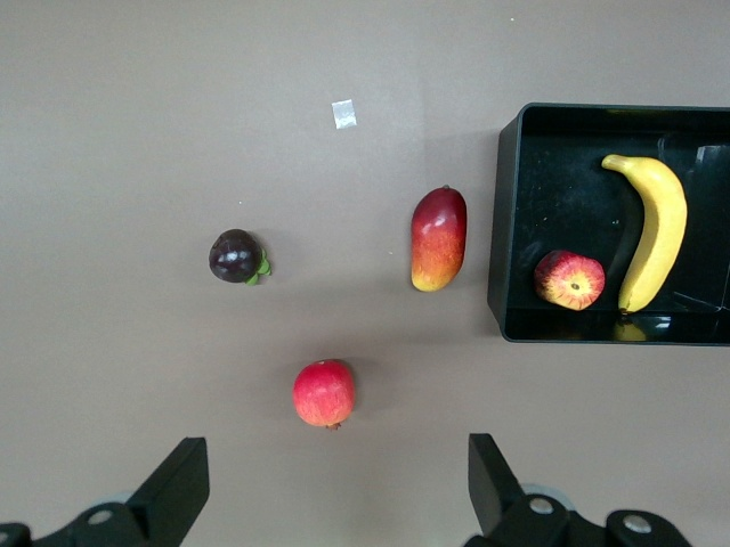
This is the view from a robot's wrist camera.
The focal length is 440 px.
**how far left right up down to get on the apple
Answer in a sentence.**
Lining the jaws up with the apple requires a translation of 23.0 cm right and 3.3 cm up.

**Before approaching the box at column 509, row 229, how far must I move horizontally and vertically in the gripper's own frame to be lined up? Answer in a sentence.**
The sideways and vertical offset from the gripper's axis to the box at column 509, row 229 is 15.2 cm right and 8.6 cm up.

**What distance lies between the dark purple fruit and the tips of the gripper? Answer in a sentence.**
The gap from the gripper tips to the dark purple fruit is around 37.0 cm.

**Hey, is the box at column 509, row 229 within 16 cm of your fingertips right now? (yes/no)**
no

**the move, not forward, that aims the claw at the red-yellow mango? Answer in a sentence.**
The in-plane displacement between the gripper axis and the red-yellow mango amounts to 8.8 cm right and 7.7 cm up.

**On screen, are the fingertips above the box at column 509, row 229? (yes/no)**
No.

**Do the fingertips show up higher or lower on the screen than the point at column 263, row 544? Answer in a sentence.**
In the photo, the fingertips appear higher than the point at column 263, row 544.

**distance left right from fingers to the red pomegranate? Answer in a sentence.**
Relative to the jaws, the side-to-side position of the red pomegranate is 4.1 cm left.

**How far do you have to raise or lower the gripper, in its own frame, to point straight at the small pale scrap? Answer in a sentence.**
In the gripper's frame, the small pale scrap sits relative to its pointing line, up or down, at 22.3 cm up.

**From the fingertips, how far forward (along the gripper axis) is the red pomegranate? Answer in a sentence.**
To be level with the red pomegranate, the gripper must still advance 33.8 cm.

